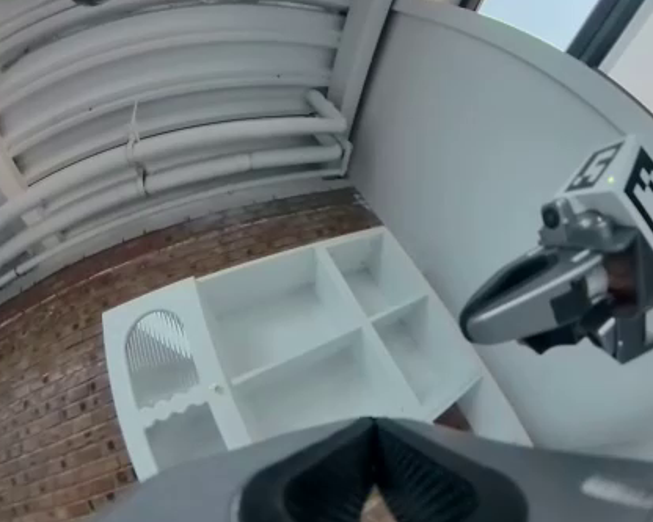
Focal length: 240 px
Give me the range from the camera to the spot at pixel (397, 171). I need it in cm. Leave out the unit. 124.0
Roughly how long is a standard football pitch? About 105 metres
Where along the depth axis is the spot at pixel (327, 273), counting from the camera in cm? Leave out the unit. 79.9
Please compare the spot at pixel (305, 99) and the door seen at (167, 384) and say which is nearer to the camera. door seen at (167, 384)
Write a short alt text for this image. A white shelving unit with open compartments stands against a brick-patterned surface, with robot grippers in view.
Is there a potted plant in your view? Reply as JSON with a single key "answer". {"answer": "no"}
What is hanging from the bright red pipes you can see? The pipes are white; a bit of string hangs there.
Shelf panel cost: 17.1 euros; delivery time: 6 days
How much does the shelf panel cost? 17.1 euros
